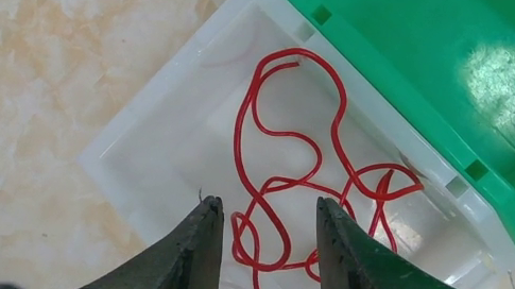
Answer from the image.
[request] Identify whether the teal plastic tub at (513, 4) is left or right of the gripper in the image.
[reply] From what I can see, right.
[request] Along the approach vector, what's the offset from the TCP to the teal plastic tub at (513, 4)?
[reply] 0.14 metres or so.
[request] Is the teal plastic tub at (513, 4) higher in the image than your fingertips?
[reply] Yes.
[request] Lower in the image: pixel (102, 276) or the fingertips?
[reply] In the image, pixel (102, 276) appears lower than the fingertips.
